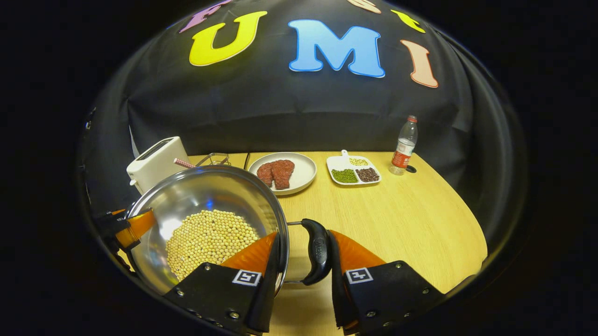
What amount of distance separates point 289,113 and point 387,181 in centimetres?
41.5

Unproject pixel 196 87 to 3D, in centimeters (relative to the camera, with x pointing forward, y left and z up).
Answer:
(39.3, 40.9, 37.4)

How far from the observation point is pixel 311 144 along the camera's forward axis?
0.564 m

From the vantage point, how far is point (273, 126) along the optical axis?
51.6cm

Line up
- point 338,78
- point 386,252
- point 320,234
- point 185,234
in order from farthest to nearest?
point 338,78 → point 386,252 → point 185,234 → point 320,234

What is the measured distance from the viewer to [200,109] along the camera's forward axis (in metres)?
0.456

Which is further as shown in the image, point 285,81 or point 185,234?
point 285,81

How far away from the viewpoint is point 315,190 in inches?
15.83

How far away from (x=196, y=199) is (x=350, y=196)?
1.140 ft

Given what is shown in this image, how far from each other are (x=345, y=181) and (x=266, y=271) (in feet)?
1.216

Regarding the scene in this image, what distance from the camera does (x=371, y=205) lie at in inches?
13.43

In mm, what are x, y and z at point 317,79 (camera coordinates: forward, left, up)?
(415, -57, 349)

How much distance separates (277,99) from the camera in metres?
0.457

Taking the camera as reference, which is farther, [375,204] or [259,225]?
[375,204]

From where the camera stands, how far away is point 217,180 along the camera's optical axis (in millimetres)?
200

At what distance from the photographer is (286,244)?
0.110m

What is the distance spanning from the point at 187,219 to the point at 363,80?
647 mm

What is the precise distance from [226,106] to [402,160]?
25.55 inches

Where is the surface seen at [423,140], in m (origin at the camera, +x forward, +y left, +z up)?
(0.523, -0.576, 0.165)

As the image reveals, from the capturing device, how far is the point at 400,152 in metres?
0.399

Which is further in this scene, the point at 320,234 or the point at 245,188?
the point at 245,188

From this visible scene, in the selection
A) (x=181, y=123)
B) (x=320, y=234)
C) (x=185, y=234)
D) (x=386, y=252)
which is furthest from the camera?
(x=181, y=123)

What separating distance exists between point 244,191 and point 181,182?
12.3cm
